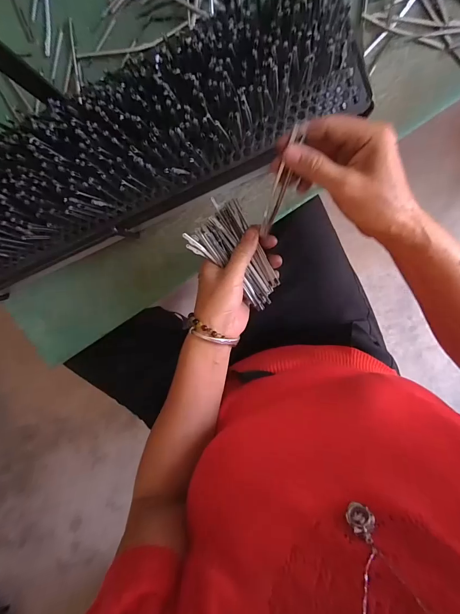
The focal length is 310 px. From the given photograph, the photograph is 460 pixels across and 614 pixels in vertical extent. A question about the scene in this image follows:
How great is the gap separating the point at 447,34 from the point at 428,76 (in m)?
0.047

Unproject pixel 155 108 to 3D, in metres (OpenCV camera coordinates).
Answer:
(-0.070, -0.186, 0.292)

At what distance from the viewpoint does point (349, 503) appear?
0.701 ft

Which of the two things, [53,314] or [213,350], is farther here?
[53,314]

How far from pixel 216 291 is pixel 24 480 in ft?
4.835

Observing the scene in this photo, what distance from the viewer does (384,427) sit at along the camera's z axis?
24.8cm

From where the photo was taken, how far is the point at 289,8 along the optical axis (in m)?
0.274

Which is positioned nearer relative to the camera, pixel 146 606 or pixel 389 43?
pixel 146 606

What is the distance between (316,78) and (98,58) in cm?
29.2

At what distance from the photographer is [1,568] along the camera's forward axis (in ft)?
4.870

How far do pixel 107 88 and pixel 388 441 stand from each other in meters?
0.396

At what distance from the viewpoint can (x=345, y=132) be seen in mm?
249

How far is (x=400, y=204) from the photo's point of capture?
9.92 inches

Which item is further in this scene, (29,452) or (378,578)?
(29,452)

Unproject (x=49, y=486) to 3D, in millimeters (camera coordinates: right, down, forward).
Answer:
(-762, 759, 1321)

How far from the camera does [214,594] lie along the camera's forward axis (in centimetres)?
19.4

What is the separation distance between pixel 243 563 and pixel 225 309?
0.204 m

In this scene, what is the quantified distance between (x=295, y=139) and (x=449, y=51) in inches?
11.35

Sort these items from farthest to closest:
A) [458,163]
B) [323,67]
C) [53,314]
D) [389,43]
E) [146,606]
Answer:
[458,163]
[53,314]
[389,43]
[323,67]
[146,606]

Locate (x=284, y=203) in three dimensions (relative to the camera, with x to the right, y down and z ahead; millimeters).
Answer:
(73, -139, 417)

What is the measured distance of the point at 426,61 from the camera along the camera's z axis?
0.376m

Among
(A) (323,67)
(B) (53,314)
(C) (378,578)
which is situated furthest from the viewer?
(B) (53,314)

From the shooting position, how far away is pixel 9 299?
462mm
